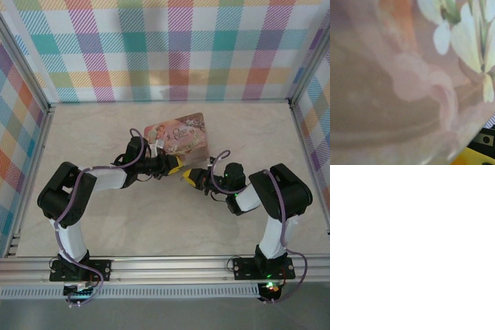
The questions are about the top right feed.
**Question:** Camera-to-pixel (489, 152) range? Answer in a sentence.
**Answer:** Measured from the camera, pixel (489, 152) is 167 mm away.

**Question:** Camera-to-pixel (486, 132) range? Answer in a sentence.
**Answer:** Measured from the camera, pixel (486, 132) is 169 mm away.

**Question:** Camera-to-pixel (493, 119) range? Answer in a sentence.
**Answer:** Measured from the camera, pixel (493, 119) is 651 mm away.

